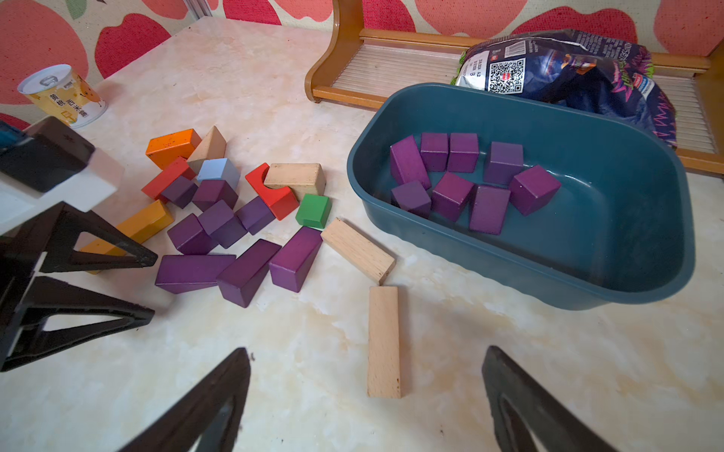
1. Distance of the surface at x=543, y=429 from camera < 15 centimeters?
yes
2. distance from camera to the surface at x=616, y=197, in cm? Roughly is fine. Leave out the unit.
24
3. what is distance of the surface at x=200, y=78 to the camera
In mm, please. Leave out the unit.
476
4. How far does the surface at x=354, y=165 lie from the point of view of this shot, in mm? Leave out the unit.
232
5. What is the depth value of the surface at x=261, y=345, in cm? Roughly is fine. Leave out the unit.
22
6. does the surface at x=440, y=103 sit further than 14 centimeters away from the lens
yes
